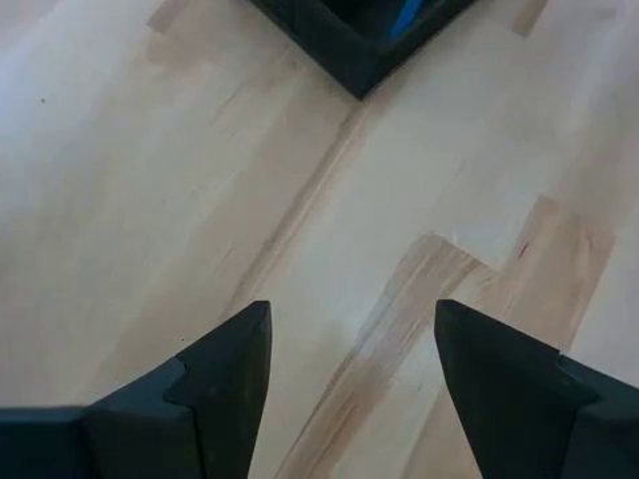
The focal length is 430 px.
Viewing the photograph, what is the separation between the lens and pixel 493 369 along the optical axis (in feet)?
0.254

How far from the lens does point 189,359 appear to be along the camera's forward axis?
0.072 metres

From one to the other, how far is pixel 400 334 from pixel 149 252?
11.9 cm

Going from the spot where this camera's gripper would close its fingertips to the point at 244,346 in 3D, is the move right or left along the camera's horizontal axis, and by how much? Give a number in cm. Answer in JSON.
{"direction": "left", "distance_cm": 2.3}

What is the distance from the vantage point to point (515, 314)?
0.656 feet

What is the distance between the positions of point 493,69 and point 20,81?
24.4 centimetres

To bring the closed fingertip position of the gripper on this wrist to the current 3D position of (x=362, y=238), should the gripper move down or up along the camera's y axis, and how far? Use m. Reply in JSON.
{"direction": "up", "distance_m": 0.020}

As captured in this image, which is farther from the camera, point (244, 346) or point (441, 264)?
point (441, 264)

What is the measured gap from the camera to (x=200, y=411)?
0.193ft

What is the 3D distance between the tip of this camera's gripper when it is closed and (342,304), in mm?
86

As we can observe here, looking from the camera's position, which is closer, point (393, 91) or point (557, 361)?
point (557, 361)

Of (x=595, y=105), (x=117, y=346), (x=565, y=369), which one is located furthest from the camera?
(x=595, y=105)

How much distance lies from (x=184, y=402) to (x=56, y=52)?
0.228 meters

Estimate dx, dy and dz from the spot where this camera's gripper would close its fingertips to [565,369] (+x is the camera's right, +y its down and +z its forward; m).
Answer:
(0.030, 0.001, -0.041)

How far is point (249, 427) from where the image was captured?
0.084m

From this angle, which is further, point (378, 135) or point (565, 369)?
point (378, 135)

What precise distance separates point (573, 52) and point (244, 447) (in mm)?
265

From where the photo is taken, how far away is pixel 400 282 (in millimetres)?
200

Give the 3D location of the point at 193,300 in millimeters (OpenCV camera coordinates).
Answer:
(-56, 27, 191)

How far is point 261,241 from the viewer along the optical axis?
200 mm

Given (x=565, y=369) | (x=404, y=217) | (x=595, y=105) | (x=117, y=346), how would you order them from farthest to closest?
1. (x=595, y=105)
2. (x=404, y=217)
3. (x=117, y=346)
4. (x=565, y=369)

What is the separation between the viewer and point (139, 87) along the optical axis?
0.215 meters

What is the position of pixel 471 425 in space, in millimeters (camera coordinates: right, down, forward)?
(31, 38, 87)

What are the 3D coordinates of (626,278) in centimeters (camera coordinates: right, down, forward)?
(14.9, 1.9, 20.9)

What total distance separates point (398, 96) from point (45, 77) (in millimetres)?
179

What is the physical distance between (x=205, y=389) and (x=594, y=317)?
7.98 inches

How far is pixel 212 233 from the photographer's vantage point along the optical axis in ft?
0.654
